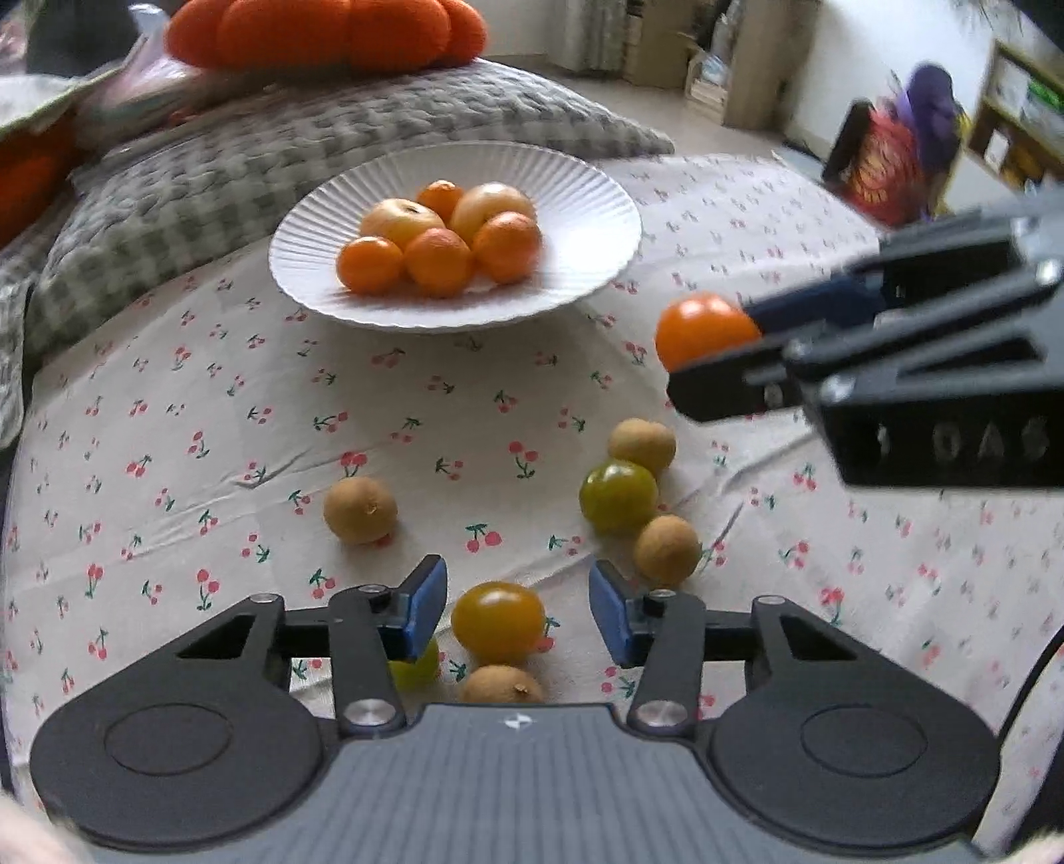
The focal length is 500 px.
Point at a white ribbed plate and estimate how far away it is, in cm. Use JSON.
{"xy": [599, 220], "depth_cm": 27.0}
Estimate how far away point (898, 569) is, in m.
0.185
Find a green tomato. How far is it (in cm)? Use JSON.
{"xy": [619, 496], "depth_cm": 18.4}
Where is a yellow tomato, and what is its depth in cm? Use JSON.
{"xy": [497, 622], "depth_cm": 15.6}
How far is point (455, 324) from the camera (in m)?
0.204
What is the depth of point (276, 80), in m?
0.374
